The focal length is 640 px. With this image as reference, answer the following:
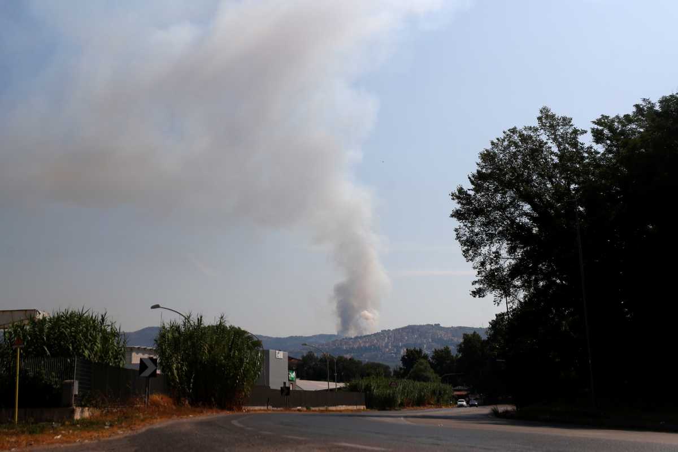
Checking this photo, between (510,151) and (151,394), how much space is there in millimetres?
26892

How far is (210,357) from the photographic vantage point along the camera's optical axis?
35219 mm

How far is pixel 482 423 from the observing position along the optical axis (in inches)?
858

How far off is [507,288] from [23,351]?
28.7 metres

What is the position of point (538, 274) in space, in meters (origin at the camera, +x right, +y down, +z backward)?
(12.50, 3.07, -39.97)

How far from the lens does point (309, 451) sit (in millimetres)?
10547

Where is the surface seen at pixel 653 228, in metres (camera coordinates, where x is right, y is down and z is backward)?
(15.63, 0.13, -31.67)

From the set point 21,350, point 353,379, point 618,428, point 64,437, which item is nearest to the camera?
point 64,437

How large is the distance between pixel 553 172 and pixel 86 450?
3466 centimetres

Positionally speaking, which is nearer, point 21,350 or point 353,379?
point 21,350

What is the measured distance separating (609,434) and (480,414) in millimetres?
33738

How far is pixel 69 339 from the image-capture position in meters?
26.1

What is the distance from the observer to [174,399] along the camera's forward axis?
3381 centimetres

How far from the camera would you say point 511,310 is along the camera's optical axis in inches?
1689

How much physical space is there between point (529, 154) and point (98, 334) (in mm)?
28446

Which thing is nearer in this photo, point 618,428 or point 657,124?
point 618,428

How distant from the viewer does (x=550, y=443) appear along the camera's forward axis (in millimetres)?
11766

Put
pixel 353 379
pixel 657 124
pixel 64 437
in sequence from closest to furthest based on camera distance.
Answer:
pixel 64 437
pixel 657 124
pixel 353 379

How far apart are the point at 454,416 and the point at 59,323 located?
2203cm

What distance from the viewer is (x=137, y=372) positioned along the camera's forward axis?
1181 inches

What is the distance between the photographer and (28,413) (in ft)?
67.1

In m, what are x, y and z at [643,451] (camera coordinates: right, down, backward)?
(4.93, 3.65, -10.30)

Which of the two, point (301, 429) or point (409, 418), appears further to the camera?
point (409, 418)
